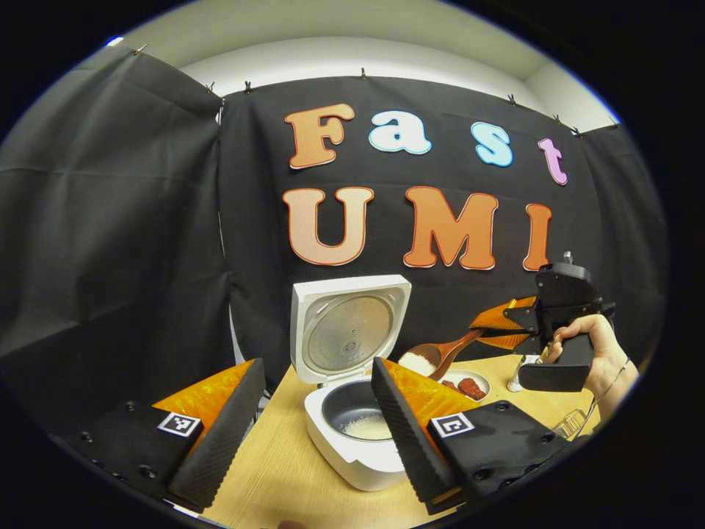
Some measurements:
distance from the dark inner pot @ (352,414) to point (171,286)	65.5 cm.
distance from camera to the dark inner pot @ (352,414)	41.5 cm.
estimated 3D distance, point (162,365) to the wooden spoon @ (435,356)	73.7 cm.
